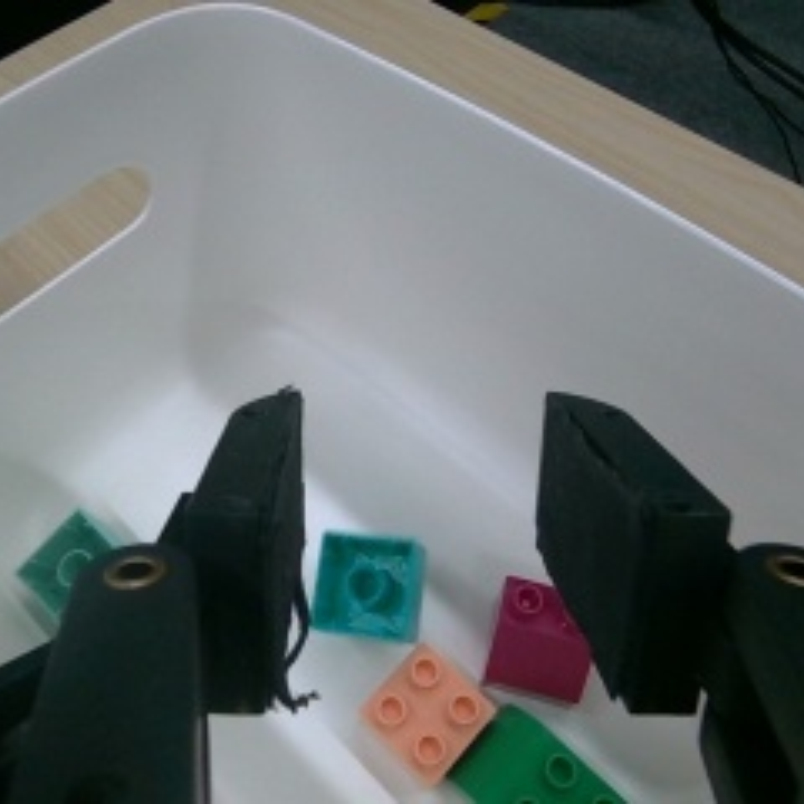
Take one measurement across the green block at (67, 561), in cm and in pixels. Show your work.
True size ≈ 3.1 cm
Endpoints: (37, 595), (100, 526)
Size in pixels = √((100 - 37)² + (595 - 526)²) = 93 px
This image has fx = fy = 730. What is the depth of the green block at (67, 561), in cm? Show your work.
Distance from the camera = focal length × true size / size in pixels = 730 × 3.1 / 93 = 24.3 cm
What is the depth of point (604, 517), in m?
0.079
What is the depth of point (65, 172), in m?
0.220
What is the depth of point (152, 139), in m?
0.235
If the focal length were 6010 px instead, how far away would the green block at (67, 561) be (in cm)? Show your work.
Distance from the camera = focal length × true size / size in pixels = 6010 × 3.1 / 93 = 200.3 cm
